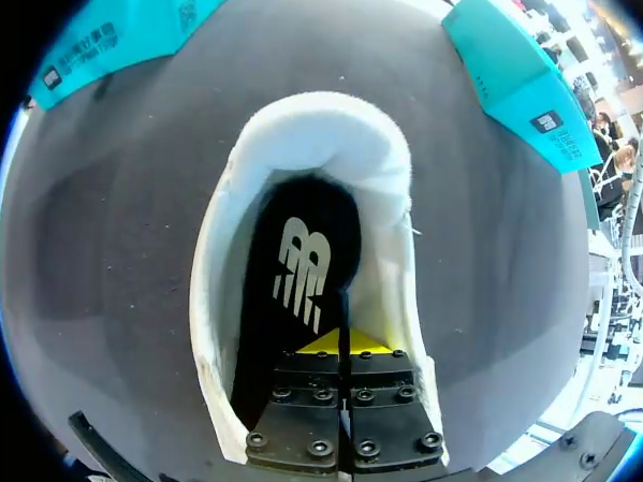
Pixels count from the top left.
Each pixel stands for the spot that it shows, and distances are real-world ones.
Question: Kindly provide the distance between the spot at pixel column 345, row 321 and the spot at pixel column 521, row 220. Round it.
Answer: about 0.28 m

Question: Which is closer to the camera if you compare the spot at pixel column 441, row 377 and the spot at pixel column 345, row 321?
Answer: the spot at pixel column 345, row 321

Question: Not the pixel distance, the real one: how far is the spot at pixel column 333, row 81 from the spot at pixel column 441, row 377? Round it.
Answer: about 0.31 m

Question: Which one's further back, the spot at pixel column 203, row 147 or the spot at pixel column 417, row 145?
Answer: the spot at pixel column 417, row 145

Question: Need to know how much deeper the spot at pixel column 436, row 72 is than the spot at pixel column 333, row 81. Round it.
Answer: about 0.04 m

